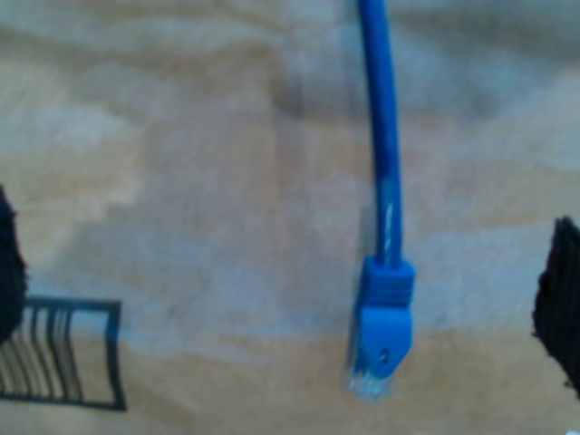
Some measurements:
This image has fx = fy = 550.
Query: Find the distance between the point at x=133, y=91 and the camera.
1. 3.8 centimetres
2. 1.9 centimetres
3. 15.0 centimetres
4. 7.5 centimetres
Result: 3.
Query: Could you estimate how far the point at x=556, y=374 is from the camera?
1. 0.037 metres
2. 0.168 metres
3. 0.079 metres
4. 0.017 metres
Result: 2.
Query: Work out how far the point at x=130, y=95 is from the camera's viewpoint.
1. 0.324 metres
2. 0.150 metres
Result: 2.
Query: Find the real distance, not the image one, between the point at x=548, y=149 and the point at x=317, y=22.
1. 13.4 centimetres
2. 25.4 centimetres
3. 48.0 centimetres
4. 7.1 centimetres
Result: 4.
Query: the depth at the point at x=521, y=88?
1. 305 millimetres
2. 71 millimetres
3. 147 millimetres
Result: 3.
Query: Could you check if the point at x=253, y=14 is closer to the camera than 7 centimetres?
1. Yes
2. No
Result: 2.
